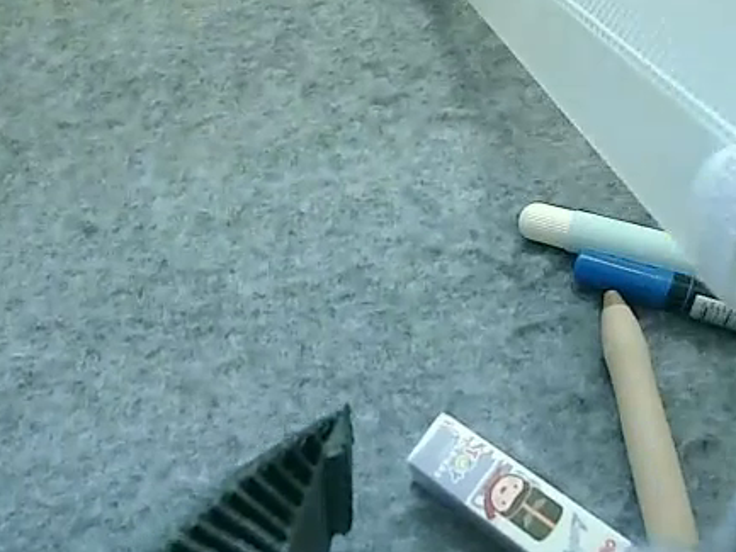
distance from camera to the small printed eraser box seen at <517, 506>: 17.2cm
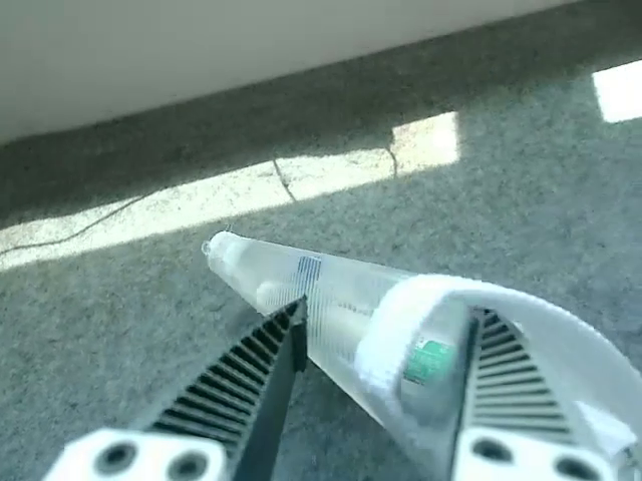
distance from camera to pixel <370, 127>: 39.7cm
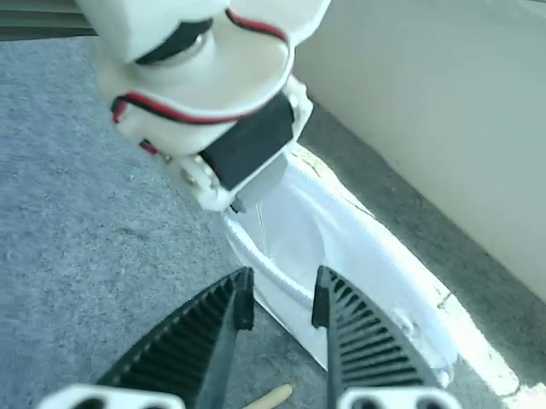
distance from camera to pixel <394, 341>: 9.3cm
